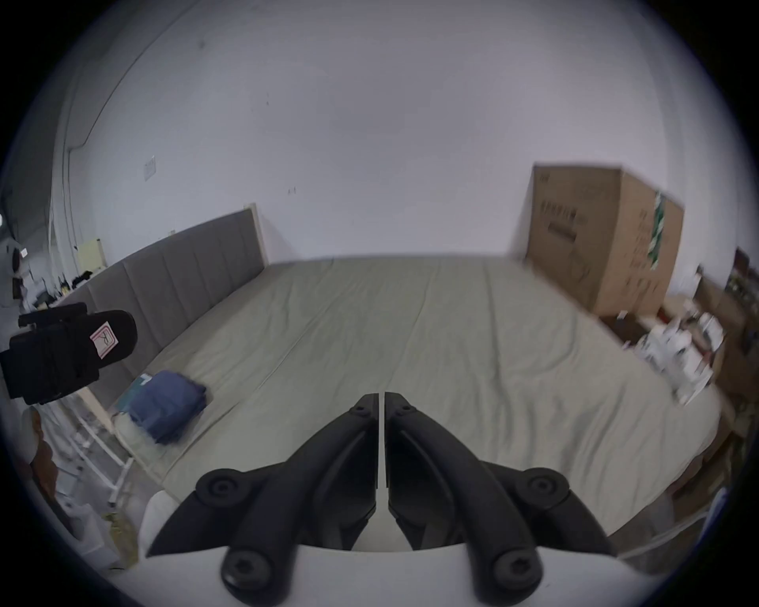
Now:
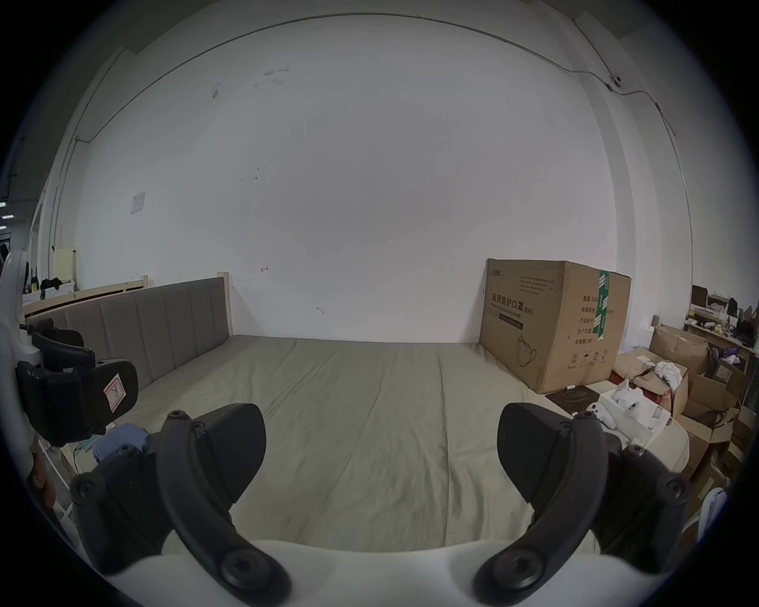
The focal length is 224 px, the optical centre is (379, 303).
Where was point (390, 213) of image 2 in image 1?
[421, 115]
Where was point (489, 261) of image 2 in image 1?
[535, 167]
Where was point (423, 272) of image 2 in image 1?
[464, 177]
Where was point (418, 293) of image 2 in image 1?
[460, 199]
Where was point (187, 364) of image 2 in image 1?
[224, 300]
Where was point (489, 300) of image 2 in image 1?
[537, 209]
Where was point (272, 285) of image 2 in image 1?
[302, 206]
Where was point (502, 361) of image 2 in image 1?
[552, 276]
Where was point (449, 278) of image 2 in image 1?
[493, 183]
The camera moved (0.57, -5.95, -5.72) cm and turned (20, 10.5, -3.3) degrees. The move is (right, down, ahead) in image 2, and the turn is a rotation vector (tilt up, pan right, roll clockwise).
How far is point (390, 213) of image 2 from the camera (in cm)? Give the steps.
Same point in image 1: (421, 115)
Lens distortion: too large to triangulate
Depth by eye ≈ 110.6 cm
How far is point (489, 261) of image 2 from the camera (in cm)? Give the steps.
Same point in image 1: (535, 167)
Lens distortion: too large to triangulate
Depth by eye ≈ 116.2 cm
